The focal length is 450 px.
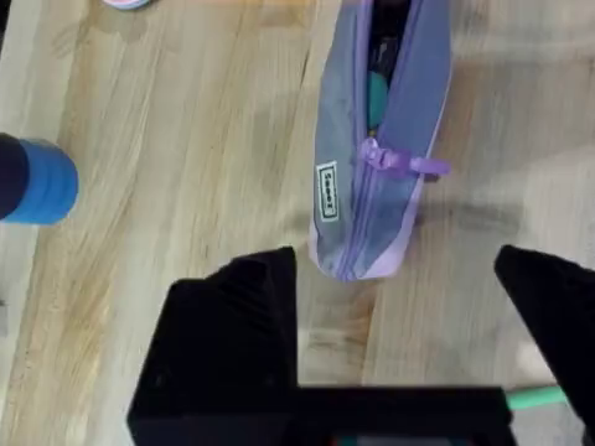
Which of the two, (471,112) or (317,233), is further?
(471,112)

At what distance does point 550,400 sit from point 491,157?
0.176 meters

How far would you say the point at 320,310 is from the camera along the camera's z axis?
0.359 meters

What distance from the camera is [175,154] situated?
1.309 feet

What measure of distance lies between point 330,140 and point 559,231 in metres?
0.179

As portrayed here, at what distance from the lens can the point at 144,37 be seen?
0.414m

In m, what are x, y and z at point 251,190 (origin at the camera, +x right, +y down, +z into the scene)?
(-0.039, -0.028, 0.380)

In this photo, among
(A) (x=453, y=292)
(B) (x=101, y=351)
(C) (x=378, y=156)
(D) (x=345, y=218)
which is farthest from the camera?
(B) (x=101, y=351)

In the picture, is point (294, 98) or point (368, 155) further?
point (294, 98)

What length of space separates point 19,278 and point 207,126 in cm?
23.4

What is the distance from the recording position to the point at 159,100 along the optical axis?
40.6 cm

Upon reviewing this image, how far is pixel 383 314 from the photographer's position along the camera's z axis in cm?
34.8

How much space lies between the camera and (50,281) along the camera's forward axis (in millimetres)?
419

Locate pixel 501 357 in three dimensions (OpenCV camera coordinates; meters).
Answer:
(0.147, 0.097, 0.326)

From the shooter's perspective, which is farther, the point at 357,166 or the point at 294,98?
the point at 294,98

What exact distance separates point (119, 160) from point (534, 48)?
0.354 metres

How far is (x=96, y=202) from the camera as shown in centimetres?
41.4

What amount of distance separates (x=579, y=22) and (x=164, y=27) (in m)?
0.337

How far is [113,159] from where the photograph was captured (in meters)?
0.413

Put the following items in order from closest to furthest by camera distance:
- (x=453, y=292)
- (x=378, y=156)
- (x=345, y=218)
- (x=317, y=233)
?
(x=378, y=156) < (x=345, y=218) < (x=317, y=233) < (x=453, y=292)

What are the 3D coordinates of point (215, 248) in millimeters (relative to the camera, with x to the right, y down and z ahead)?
(-70, 22, 384)

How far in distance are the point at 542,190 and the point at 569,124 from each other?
5.1cm

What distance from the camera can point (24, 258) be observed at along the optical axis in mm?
428
